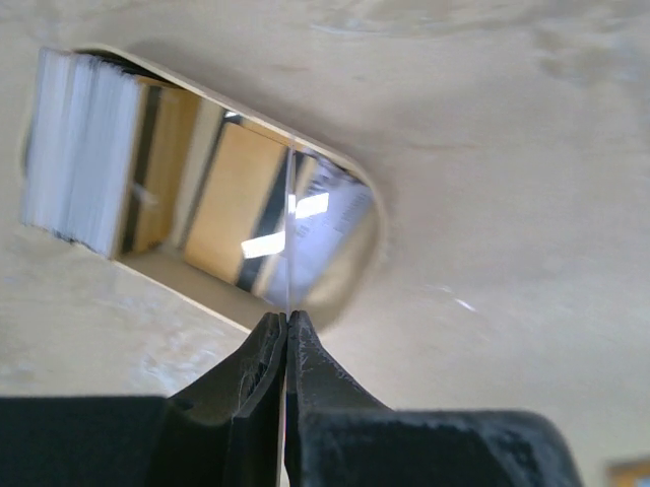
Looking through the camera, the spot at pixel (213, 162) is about 9.6 inches away.
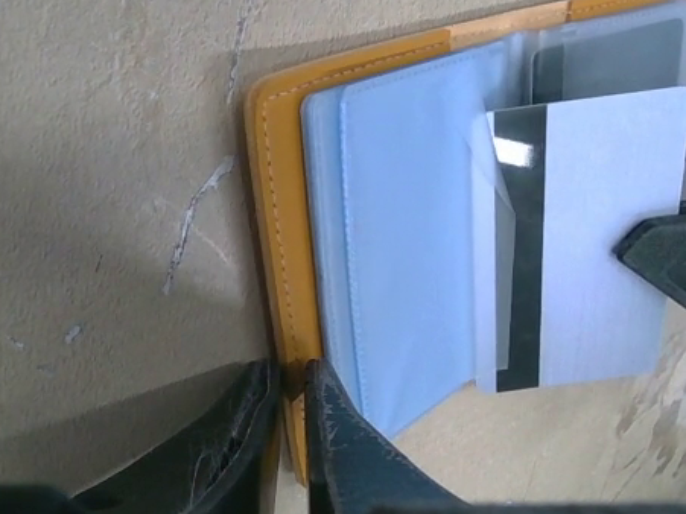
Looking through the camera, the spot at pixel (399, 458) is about 3.5 inches away.
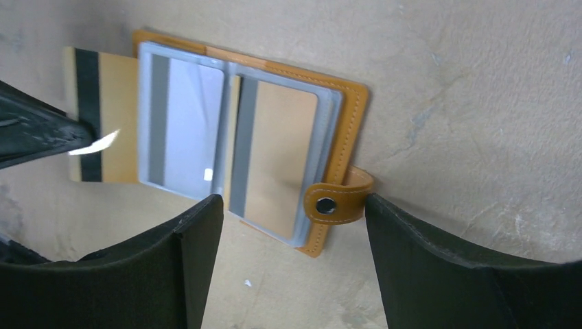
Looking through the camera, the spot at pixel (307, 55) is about 6.1 inches away.
